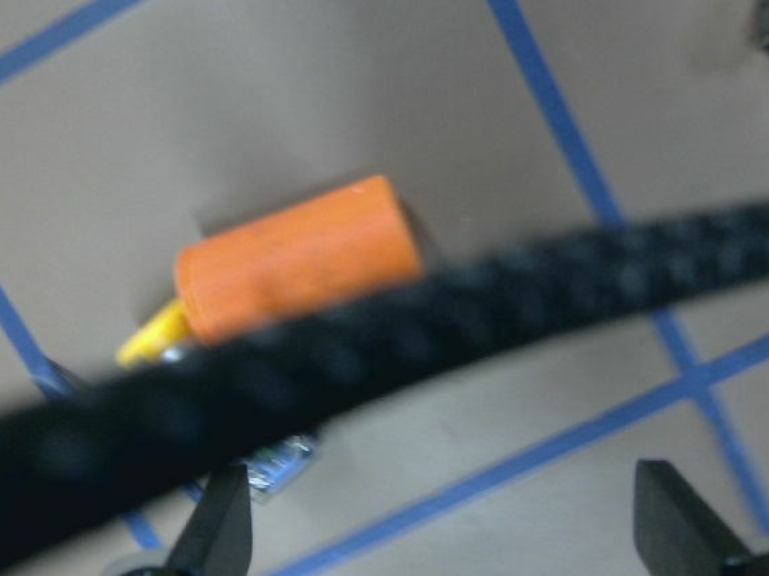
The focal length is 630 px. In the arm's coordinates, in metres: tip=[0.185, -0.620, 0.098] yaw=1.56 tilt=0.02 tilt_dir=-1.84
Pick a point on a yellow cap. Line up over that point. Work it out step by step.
Yellow cap: at (169, 328)
Going straight down, the gripper lands at: (425, 364)
Error right in the picture ≈ -0.093 m
Error up in the picture ≈ 0.024 m
Picture right, in the arm's axes = (cos(yaw), sin(yaw)) = (cos(1.56), sin(1.56)) = (0.011, 1.000)
Picture up, in the arm's axes = (-sin(yaw), cos(yaw)) = (-1.000, 0.011)
Move = error right * picture right + error up * picture up = -0.093 * (0.011, 1.000) + 0.024 * (-1.000, 0.011) = (-0.025, -0.093) m
Target = tip + move = (0.185, -0.620) + (-0.025, -0.093) = (0.160, -0.713) m
Length of the move = sqrt((-0.025)^2 + (-0.093)^2) = 0.096 m
Already lined up (within 0.02 m)? 0.096 >= 0.02, so no
